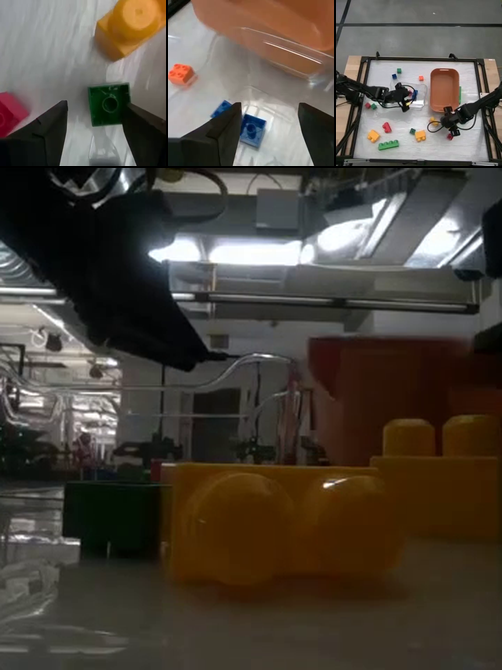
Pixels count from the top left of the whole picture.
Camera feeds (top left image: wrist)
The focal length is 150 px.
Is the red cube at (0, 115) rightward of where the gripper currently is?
No.
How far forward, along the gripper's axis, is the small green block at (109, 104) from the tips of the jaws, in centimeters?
~1.2 centimeters.
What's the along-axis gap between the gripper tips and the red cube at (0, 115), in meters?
~0.010 meters.
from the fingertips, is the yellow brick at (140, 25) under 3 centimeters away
No.
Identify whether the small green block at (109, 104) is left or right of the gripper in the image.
Right.
